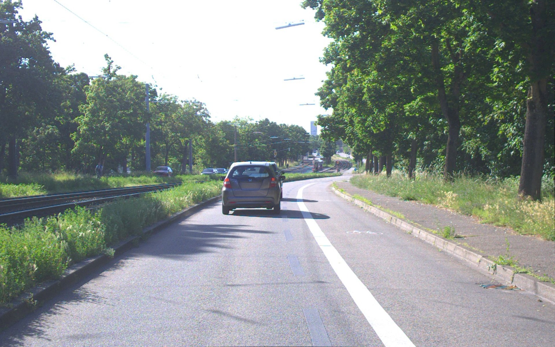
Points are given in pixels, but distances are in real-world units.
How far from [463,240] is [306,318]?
29.6 ft

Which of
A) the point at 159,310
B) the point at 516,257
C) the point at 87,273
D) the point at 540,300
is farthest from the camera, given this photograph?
the point at 516,257

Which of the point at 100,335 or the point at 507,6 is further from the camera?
the point at 507,6

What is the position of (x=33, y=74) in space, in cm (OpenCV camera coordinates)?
(-1379, -539, 5630)

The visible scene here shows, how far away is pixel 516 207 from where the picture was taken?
2163cm

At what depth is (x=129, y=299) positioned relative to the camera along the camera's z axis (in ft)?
35.5

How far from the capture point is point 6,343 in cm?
818

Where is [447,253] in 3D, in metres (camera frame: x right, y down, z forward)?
(2.96, 1.42, 17.01)

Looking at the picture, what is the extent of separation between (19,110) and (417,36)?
3333 centimetres

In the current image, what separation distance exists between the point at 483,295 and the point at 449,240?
6.80m

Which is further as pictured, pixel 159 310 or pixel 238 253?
pixel 238 253

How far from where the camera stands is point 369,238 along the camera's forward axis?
1974 centimetres

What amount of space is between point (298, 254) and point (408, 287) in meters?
4.22

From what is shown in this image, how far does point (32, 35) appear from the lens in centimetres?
5525

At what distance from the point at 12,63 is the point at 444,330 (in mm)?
48212

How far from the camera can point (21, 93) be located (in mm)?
64976

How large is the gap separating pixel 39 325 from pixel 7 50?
48.3 m

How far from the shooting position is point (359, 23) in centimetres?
3327

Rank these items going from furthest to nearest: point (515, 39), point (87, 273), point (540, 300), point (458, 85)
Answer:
point (458, 85) > point (515, 39) > point (87, 273) > point (540, 300)

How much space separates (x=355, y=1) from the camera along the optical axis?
110ft

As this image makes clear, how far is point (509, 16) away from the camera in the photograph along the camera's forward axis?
22.7 metres

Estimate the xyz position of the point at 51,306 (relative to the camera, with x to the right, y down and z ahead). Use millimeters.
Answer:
(-2298, 1395, 10157)

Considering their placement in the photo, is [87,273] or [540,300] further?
[87,273]
